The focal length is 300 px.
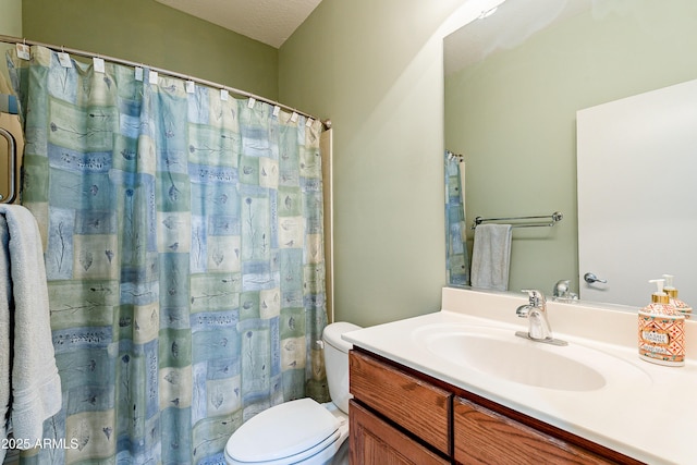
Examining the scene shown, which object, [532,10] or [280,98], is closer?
[532,10]

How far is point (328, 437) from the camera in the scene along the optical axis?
3.76 ft

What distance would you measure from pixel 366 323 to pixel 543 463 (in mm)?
1110

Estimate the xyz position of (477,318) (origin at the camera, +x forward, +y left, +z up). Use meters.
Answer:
(1.10, -0.48, -0.32)

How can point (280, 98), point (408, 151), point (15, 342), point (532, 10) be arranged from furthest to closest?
point (280, 98), point (408, 151), point (532, 10), point (15, 342)

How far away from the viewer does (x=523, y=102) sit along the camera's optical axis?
105 centimetres

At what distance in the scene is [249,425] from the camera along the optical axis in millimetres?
1209

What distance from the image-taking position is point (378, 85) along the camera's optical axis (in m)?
1.50

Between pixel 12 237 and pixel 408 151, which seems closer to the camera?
pixel 12 237

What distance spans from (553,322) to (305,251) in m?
1.25

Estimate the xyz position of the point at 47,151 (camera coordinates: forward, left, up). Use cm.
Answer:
(108, 109, 29)

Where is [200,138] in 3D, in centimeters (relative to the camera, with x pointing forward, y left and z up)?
(142, 70, 45)

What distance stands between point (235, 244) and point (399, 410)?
42.5 inches

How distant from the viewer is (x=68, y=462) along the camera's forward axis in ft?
3.66

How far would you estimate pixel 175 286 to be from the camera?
133 cm

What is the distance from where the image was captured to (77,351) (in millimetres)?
1150

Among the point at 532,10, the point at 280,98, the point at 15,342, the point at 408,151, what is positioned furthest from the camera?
the point at 280,98

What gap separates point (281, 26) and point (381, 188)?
61.8 inches

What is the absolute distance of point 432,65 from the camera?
1.26 metres

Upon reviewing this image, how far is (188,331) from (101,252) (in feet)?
1.57

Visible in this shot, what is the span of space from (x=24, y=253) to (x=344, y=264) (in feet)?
4.24

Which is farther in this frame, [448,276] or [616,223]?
[448,276]

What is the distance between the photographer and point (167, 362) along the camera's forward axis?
132 centimetres
